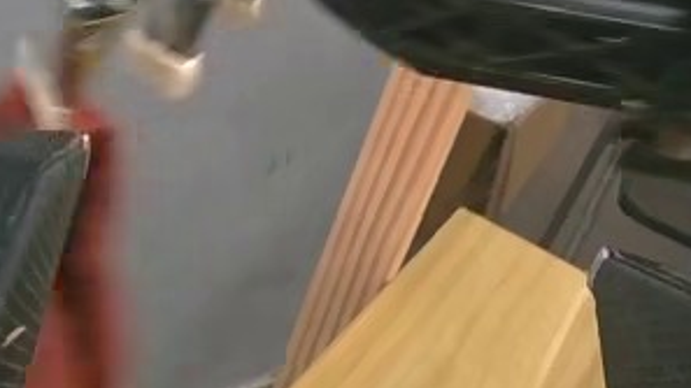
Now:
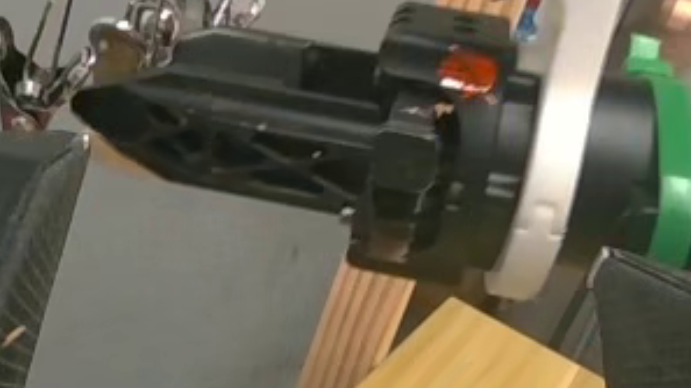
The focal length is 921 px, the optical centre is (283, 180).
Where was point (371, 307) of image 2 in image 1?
[386, 216]
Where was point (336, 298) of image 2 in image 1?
[348, 207]
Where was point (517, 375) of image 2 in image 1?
[532, 288]
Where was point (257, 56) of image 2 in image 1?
moved
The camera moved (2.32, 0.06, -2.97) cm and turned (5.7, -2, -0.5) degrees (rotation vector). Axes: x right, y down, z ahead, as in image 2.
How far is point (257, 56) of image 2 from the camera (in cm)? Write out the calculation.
In image 1: it moved, so can't triangulate
Depth by eye: about 19.9 cm
